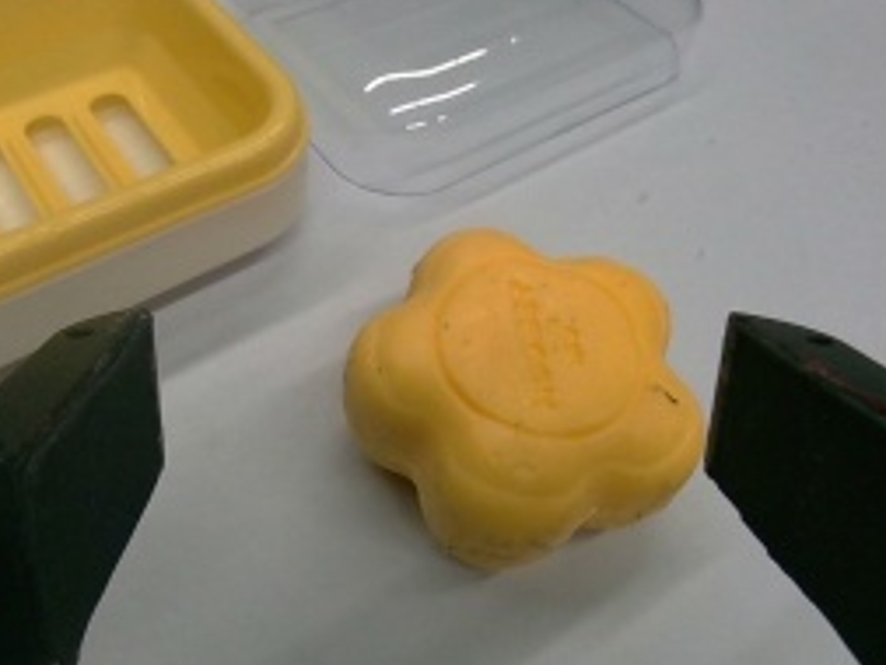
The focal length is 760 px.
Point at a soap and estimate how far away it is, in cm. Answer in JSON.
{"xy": [530, 393], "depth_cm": 12.8}
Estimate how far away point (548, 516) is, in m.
0.121
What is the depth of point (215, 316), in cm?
17.5
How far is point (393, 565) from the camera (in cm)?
14.4
